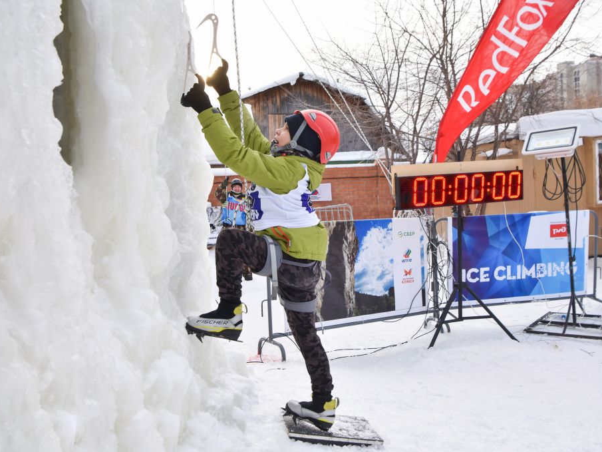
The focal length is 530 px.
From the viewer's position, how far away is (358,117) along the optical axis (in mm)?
12408

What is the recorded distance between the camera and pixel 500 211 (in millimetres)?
12521

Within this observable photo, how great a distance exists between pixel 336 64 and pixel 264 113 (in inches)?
469

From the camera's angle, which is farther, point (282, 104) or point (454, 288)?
point (282, 104)

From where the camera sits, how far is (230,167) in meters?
2.71

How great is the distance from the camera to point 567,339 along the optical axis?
5551mm

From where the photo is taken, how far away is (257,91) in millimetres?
21825

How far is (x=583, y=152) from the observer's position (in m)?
11.8

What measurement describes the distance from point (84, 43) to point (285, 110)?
20.7 meters

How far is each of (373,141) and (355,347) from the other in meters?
8.17

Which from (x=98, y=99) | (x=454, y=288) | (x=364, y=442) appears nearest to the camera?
(x=98, y=99)

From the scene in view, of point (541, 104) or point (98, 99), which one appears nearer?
point (98, 99)

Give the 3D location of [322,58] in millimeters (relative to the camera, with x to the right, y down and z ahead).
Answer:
(442, -3376, 10668)

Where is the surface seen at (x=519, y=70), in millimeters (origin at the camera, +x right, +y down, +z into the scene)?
(2339, -1665, 5690)

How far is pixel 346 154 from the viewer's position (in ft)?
65.3

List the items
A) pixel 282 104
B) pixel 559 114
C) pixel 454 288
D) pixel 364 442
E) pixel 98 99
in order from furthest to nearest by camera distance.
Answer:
1. pixel 282 104
2. pixel 559 114
3. pixel 454 288
4. pixel 364 442
5. pixel 98 99

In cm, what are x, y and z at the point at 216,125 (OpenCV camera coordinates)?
(-42, -50, 262)

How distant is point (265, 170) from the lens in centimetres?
278

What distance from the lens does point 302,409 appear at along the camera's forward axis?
125 inches

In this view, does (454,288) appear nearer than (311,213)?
No

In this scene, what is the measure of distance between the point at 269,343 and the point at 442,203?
238 centimetres

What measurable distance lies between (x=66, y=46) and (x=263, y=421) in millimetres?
2332

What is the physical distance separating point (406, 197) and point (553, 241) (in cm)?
250
